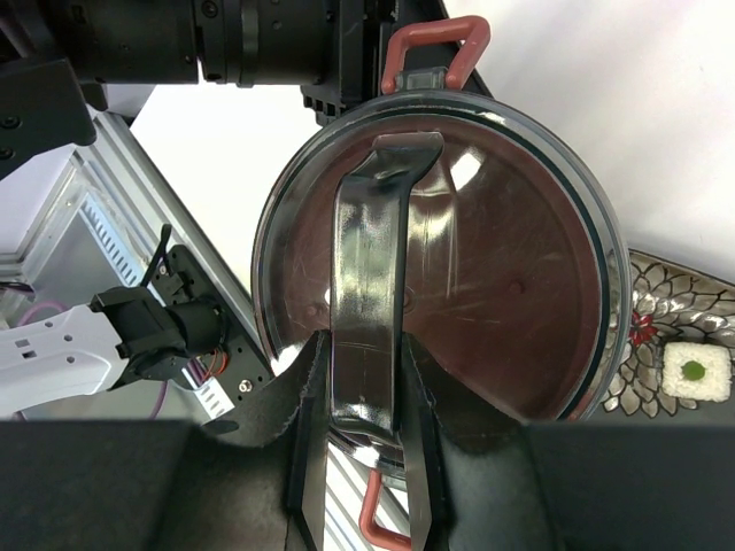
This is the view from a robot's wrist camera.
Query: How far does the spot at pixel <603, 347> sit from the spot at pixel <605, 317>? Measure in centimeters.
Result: Around 1.1 centimeters.
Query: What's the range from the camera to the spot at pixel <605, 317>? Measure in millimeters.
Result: Around 155 millimeters.
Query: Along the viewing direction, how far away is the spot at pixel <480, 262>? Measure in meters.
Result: Around 0.170 meters.
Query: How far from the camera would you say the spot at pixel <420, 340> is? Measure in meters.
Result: Around 0.178 meters.
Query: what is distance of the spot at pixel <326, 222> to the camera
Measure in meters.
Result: Around 0.173 meters.
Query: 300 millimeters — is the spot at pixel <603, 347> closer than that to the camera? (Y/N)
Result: Y.
